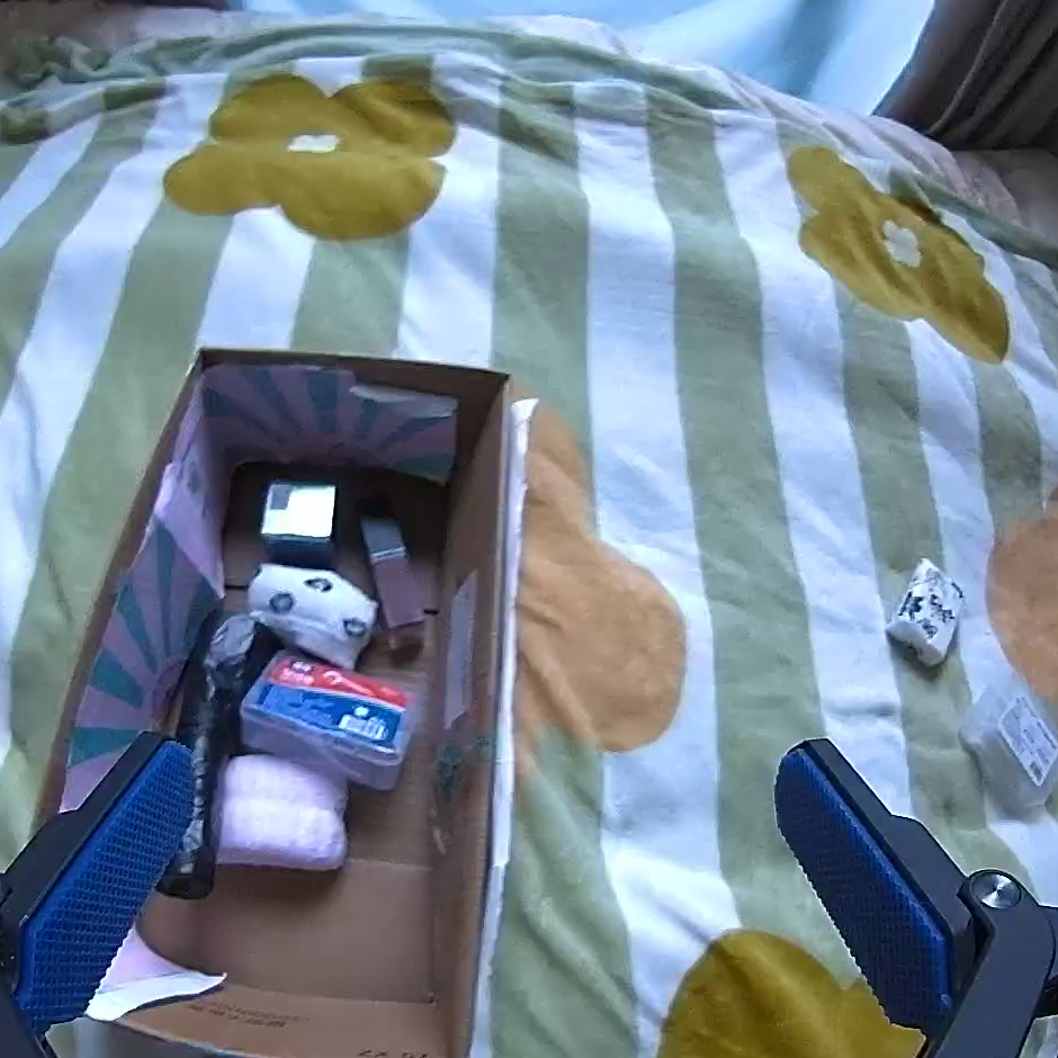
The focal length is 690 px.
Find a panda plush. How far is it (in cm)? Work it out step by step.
Location: (314, 606)
Endpoints: (249, 583), (373, 636)
Size in the image = √((373 − 249)² + (636 − 583)²) = 135 px
True size ≈ 7.1 cm
Distance from the camera = focal length × true size / size in the image = 690 × 7.1 / 135 = 36.3 cm
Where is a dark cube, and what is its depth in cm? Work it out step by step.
Location: (299, 512)
Endpoints: (298, 480), (298, 565)
Size in the image = 565 − 480 = 85 px
True size ≈ 4.7 cm
Distance from the camera = focal length × true size / size in the image = 690 × 4.7 / 85 = 38.2 cm
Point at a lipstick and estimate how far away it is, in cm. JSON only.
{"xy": [393, 577], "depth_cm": 36.9}
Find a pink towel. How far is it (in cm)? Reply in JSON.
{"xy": [280, 831], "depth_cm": 28.2}
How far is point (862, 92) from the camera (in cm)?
80.4
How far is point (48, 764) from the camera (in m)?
0.220
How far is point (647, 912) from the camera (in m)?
0.311
